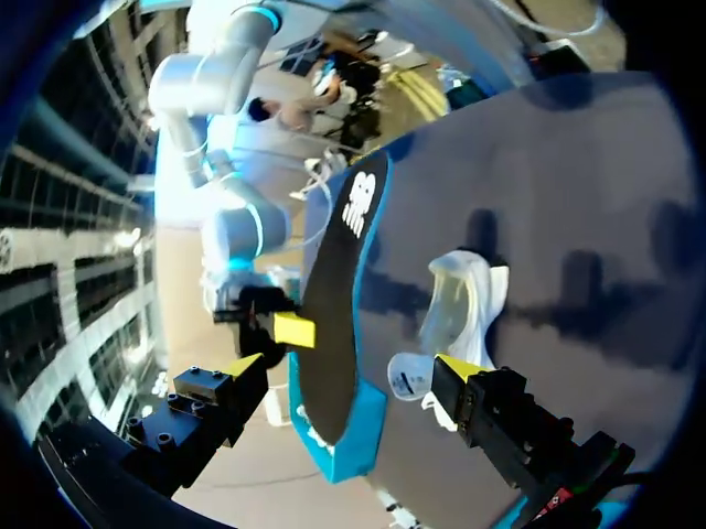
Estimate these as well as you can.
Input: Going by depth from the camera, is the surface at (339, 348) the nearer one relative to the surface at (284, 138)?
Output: yep
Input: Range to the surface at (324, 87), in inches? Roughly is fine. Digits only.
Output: 65
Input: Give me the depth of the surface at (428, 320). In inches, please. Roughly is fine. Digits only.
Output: 12
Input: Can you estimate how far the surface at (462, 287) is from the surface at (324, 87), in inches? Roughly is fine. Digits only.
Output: 87
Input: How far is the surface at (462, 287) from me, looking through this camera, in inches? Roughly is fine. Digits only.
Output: 12
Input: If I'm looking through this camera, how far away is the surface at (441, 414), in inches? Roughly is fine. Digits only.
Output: 12
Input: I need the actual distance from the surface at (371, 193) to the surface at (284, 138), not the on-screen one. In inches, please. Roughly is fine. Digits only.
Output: 86
